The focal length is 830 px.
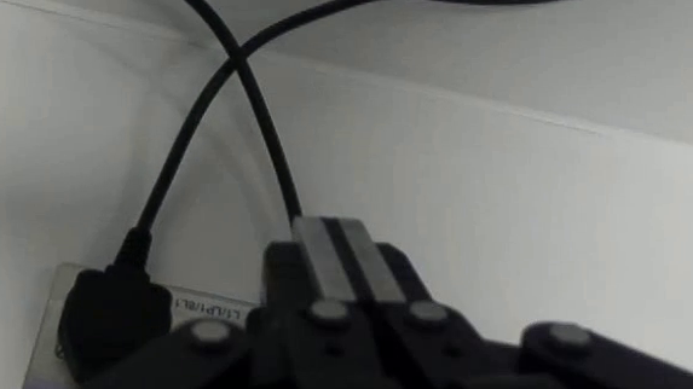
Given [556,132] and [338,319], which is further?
[556,132]

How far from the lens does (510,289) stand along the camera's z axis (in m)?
0.44

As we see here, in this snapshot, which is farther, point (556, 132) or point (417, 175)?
point (556, 132)

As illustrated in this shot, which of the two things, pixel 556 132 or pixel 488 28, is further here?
pixel 556 132

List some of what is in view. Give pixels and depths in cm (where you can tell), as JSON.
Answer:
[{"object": "black plug", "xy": [114, 323], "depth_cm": 33.8}, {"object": "socket plate", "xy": [211, 307]}]

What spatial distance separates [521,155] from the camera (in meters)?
0.49

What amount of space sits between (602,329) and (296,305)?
33.9 centimetres

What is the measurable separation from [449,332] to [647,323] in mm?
352

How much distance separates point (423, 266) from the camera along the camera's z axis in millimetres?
431

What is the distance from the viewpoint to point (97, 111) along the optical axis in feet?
1.40

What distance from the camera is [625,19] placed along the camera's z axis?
45.7cm

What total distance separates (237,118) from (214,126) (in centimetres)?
1.5

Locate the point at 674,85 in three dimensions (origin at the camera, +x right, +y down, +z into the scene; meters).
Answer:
(0.171, -0.060, 0.493)

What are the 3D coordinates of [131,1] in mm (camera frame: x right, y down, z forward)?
(-120, -109, 452)

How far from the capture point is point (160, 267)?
0.39 meters

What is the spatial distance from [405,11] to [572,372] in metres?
0.35

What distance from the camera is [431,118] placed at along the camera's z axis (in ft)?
1.61

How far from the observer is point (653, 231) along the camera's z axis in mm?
490
